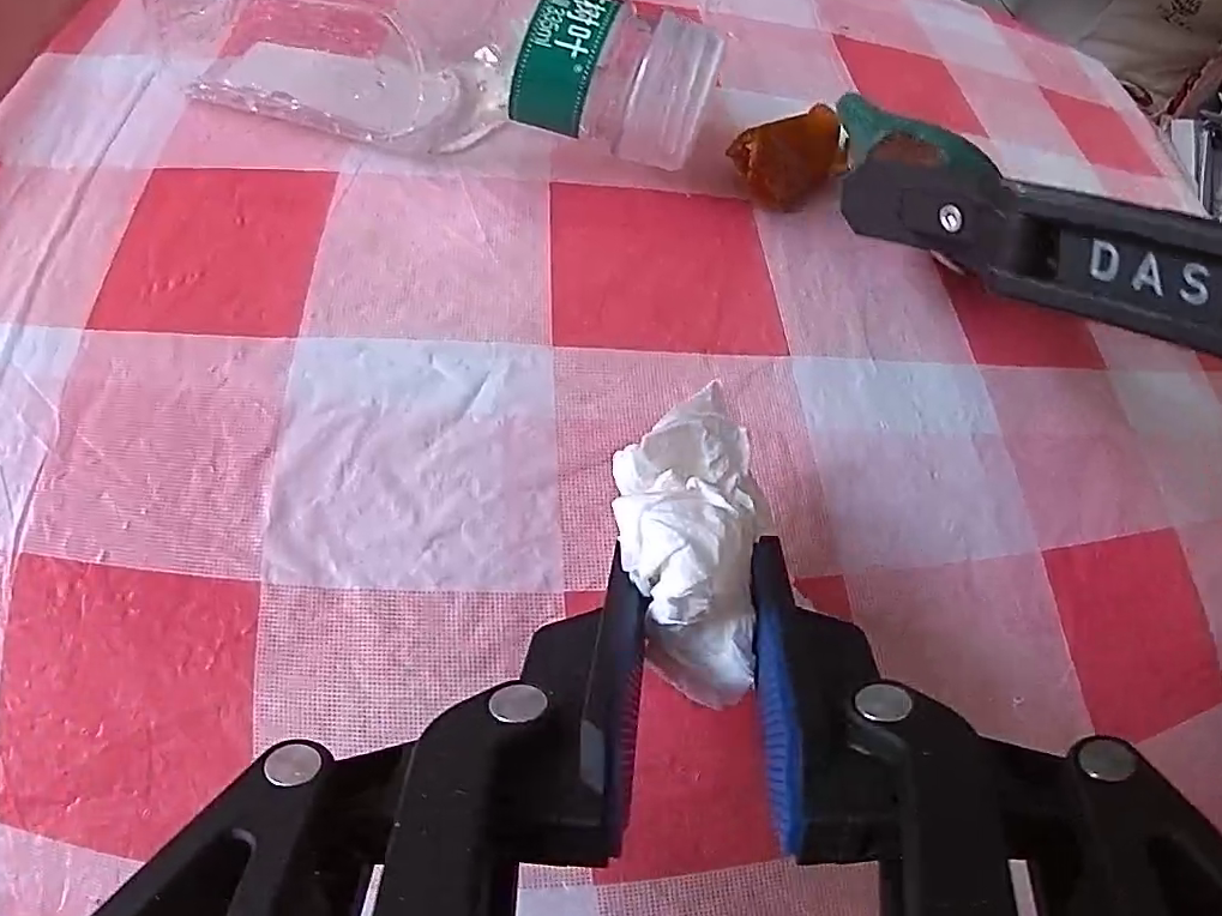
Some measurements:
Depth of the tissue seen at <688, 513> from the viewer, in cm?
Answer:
~11.3 cm
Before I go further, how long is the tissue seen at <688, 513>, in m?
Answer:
~0.049 m
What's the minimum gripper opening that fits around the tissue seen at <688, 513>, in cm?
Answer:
~2.2 cm
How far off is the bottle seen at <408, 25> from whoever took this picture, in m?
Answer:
~0.148 m
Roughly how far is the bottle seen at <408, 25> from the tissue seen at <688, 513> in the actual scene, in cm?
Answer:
~12.5 cm
